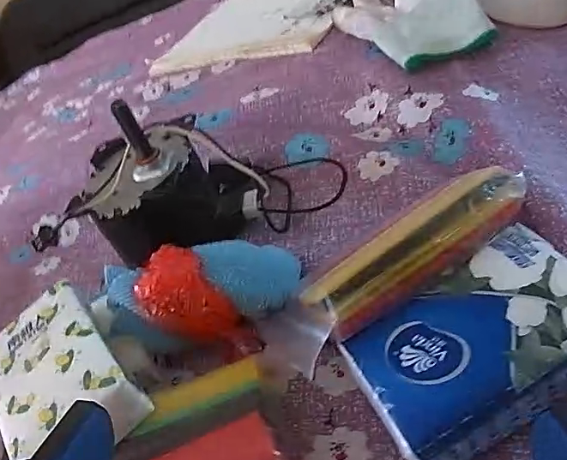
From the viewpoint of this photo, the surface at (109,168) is 24.6 centimetres away.
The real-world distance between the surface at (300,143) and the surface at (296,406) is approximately 15.8 centimetres.
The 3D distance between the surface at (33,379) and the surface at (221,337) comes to 7.4 centimetres.
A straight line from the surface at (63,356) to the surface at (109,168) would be 10.5 centimetres long.
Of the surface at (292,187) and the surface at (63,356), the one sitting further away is the surface at (292,187).
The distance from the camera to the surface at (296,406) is 17.5 centimetres.
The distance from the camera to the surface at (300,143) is 29.0 centimetres.
